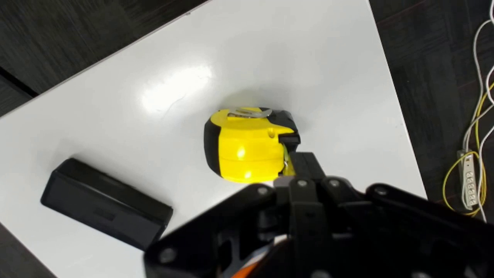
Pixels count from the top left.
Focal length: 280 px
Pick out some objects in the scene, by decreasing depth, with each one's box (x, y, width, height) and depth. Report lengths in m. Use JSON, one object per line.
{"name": "white cable", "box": [461, 105, 33, 104], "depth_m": 1.507}
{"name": "yellow cable", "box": [442, 151, 45, 65], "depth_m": 1.494}
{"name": "white power strip", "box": [458, 151, 21, 59], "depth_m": 1.453}
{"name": "black rectangular box", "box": [41, 158, 132, 92], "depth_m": 0.278}
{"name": "yellow tape measure", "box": [204, 107, 96, 76], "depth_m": 0.199}

